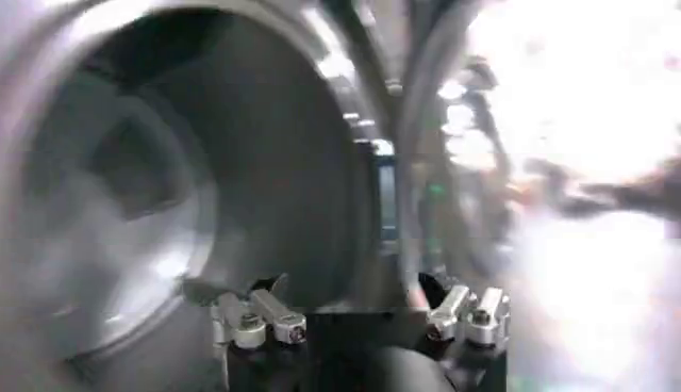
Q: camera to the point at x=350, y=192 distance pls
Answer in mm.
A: The depth is 565 millimetres.
